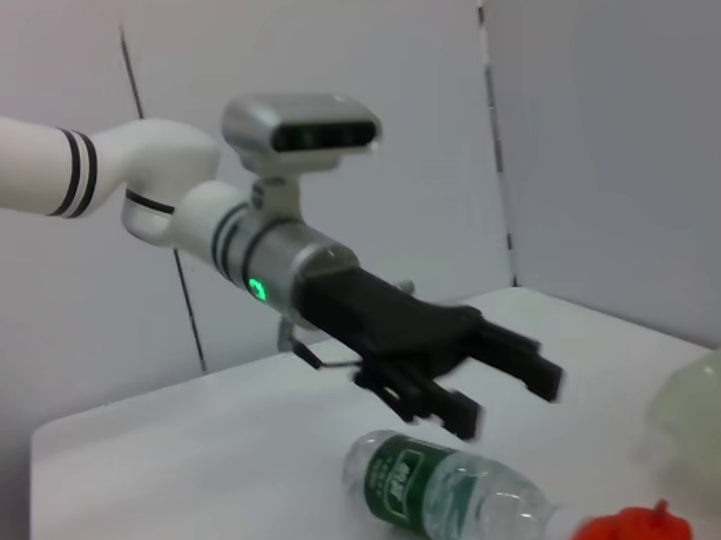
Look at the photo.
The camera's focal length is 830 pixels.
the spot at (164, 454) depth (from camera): 76 cm
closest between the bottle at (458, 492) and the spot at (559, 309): The bottle at (458, 492)
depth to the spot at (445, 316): 46 cm
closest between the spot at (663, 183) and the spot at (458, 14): The spot at (663, 183)
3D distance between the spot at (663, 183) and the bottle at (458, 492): 42 cm
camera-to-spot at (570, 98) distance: 87 cm
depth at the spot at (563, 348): 83 cm
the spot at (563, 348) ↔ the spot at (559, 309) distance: 12 cm
